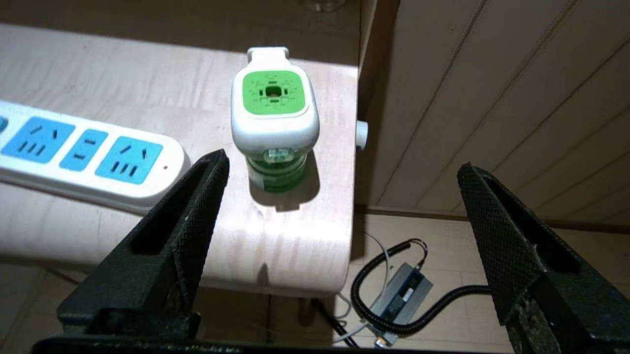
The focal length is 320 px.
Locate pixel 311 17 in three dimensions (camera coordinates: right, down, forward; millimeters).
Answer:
(-7, -175, 348)

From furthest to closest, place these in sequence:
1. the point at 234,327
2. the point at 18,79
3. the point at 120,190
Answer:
the point at 234,327 → the point at 18,79 → the point at 120,190

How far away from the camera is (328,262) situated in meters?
0.209

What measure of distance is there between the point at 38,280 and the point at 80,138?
34.97 inches

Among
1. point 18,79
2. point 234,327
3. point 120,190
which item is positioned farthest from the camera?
point 234,327

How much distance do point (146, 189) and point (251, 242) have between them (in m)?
0.077

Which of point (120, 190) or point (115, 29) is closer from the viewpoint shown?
point (120, 190)

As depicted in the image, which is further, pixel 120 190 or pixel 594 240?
pixel 594 240

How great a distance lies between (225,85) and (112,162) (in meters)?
0.119

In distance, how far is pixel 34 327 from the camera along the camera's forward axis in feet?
2.560

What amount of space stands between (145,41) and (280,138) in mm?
242

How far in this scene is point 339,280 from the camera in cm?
20.6

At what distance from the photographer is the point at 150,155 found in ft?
0.723

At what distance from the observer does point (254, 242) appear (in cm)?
21.4

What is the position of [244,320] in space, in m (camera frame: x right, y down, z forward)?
(-0.189, 0.367, 0.814)

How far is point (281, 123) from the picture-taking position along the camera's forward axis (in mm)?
174

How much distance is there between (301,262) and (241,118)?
9.9 centimetres

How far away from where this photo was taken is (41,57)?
303 mm

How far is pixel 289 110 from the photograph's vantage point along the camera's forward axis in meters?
0.176

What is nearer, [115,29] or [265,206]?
[265,206]

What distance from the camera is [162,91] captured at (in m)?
0.285

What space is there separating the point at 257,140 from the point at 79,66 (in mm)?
244

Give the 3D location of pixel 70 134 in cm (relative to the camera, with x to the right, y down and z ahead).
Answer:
(-17.6, -3.0, 22.5)
